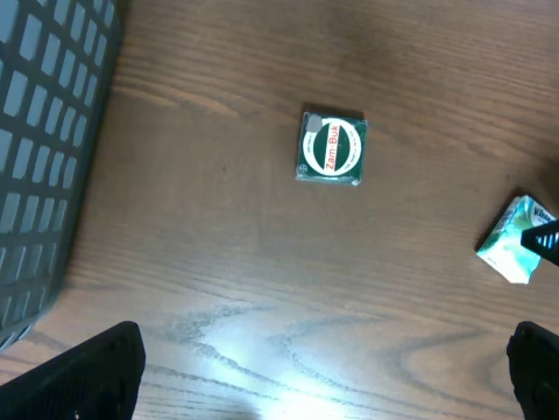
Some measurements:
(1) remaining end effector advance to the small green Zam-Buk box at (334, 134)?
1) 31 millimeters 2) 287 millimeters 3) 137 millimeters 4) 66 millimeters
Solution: 2
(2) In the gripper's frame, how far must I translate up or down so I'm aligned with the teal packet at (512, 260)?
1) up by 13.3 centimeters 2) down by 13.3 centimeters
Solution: 2
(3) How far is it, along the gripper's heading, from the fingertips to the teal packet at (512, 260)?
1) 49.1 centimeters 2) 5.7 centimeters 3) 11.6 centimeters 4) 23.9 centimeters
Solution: 4
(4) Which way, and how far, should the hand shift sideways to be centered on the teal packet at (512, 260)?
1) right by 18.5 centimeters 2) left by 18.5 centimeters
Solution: 1
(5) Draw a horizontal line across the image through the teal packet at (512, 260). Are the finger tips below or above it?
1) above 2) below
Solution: 2
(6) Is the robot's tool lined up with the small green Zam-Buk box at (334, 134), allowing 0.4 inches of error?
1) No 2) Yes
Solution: 1
